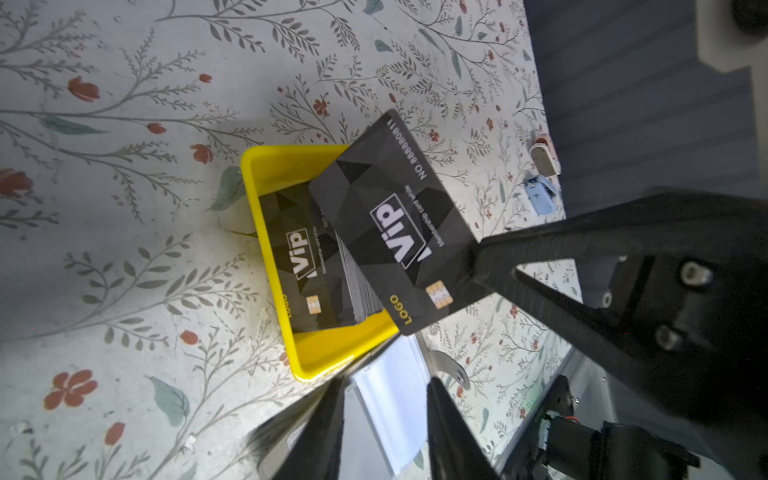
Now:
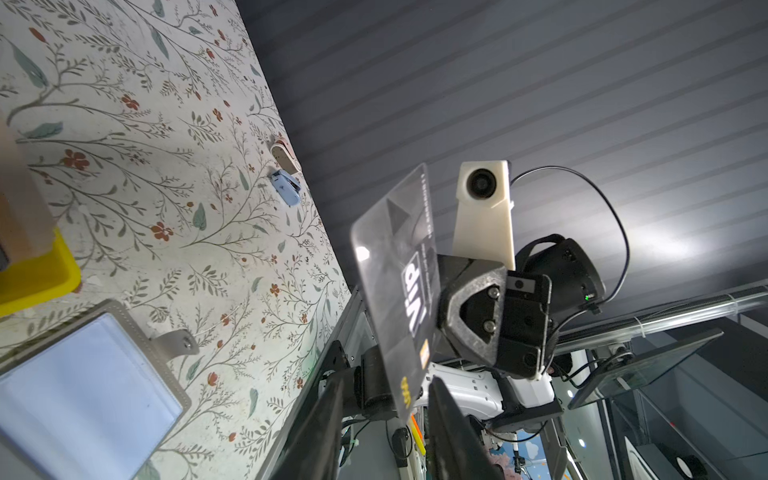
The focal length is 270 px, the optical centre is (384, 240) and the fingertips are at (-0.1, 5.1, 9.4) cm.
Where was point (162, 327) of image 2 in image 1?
[435, 340]
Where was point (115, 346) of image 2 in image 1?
[412, 355]
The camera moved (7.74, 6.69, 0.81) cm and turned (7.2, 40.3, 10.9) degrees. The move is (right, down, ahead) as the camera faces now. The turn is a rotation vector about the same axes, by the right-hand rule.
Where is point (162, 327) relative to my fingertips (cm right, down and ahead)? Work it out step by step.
Match in image 1: (435, 340)
Lens distortion: small
With the camera's turn undone = (435, 340) rotated by (-7.2, -40.3, -10.9) degrees = (256, 402)
Parallax in x = 256 − 162 = 94 px
Pixels from centre = 256 − 384 = -128 px
Depth = (focal length × move right − pixels from centre × move ahead) ÷ parallax = (270 × 7.74 − (-128) × 0.81) ÷ 94 = (2089.8 − (-103.68)) ÷ 94 = 2193.48 ÷ 94 = 23.3 cm
Right of the camera ≈ -19.3 cm
Down from the camera ≈ 7.1 cm
From the fingertips = (right, down, depth) − fingertips = (-19.3, 7.1, 23.3) − (-0.1, 5.1, 9.4) = (-19.2, 2.0, 13.9) cm
Between the fingers? no
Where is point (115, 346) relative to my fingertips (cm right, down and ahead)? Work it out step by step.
Match in image 1: (412, 355)
Lens distortion: small
With the camera's turn undone = (412, 355) rotated by (-7.2, -40.3, -10.9) degrees = (229, 435)
Parallax in x = 229 − 115 = 114 px
Pixels from centre = 229 − 384 = -155 px
Depth = (focal length × move right − pixels from centre × move ahead) ÷ parallax = (270 × 7.74 − (-155) × 0.81) ÷ 114 = (2089.8 − (-125.55)) ÷ 114 = 2215.35 ÷ 114 = 19.4 cm
Right of the camera ≈ -19.4 cm
Down from the camera ≈ 7.2 cm
From the fingertips = (right, down, depth) − fingertips = (-19.4, 7.2, 19.4) − (-0.1, 5.1, 9.4) = (-19.3, 2.1, 10.0) cm
Between the fingers? no
